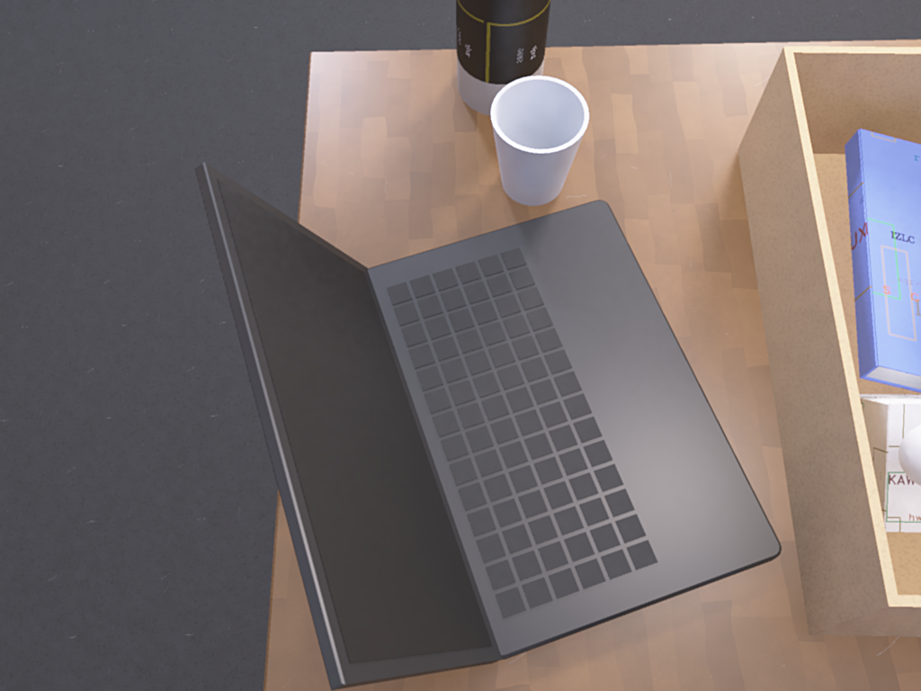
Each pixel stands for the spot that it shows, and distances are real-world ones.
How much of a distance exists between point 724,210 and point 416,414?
0.313 meters

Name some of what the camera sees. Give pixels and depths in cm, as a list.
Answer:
- cup (537, 126): 71.0 cm

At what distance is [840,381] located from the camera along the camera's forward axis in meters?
0.528

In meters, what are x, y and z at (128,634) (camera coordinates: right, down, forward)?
(-0.464, 0.404, 1.203)

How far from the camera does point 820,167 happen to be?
2.398 ft

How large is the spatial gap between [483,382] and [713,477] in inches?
6.95

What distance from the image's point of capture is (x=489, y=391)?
0.634 metres

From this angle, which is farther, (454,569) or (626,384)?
(626,384)

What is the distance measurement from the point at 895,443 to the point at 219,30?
60.27 inches

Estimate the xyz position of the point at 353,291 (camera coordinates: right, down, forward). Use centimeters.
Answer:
(-7.8, -3.9, 63.0)

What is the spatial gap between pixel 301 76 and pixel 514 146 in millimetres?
1113

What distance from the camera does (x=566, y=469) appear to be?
608 mm

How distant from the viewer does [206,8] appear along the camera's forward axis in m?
1.716

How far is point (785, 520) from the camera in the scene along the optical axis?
604 millimetres

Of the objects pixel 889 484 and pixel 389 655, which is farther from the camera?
pixel 889 484

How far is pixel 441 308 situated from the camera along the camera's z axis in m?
0.664

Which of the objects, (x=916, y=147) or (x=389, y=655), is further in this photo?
(x=916, y=147)

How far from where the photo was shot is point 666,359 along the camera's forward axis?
645 mm
